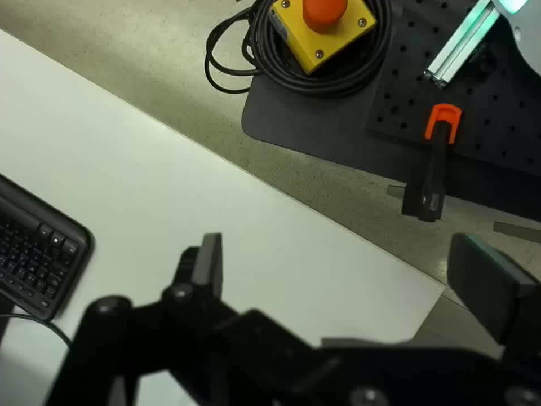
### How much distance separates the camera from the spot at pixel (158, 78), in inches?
57.6 inches.

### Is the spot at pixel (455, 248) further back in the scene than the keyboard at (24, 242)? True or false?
False.

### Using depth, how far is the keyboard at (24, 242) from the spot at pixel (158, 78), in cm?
96.2 centimetres.

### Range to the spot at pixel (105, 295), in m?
0.653 metres.

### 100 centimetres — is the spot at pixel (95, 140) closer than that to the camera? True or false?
True.

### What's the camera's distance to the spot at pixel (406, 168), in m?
0.544 metres.

